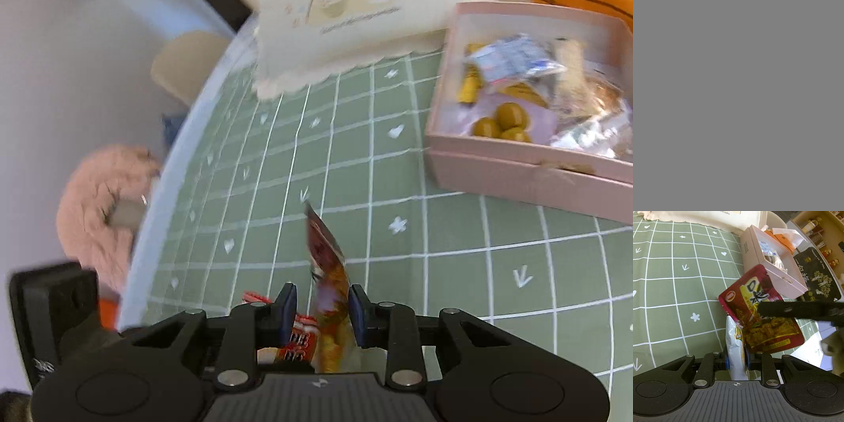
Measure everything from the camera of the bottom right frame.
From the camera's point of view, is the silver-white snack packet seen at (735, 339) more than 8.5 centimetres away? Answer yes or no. Yes.
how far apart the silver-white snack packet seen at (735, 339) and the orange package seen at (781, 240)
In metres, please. Somewhere around 0.476 metres.
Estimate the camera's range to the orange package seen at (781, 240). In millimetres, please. It's roughly 404 millimetres from the lens.
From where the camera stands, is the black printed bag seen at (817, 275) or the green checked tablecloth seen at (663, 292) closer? I'd say the green checked tablecloth.
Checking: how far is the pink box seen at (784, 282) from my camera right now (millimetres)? I'd estimate 294 millimetres.
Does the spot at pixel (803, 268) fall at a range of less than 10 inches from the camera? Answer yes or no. No.
